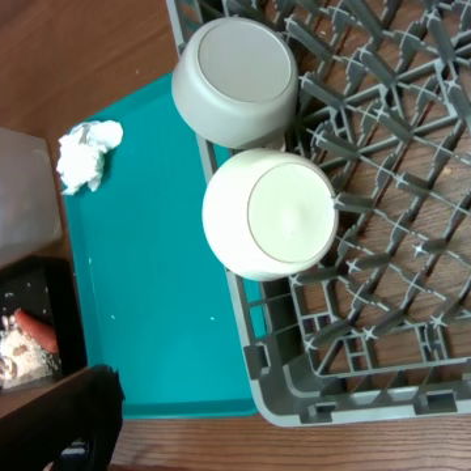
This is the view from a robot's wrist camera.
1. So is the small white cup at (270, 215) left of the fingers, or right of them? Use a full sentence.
To reach the small white cup at (270, 215), the hand has to go left.
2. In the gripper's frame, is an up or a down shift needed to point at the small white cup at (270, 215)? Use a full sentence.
For pointing at the small white cup at (270, 215), the required vertical shift in the gripper's frame is down.
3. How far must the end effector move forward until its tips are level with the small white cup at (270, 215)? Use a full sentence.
Along the gripper's pointing direction, the small white cup at (270, 215) lies ahead of the fingertips by 237 mm.
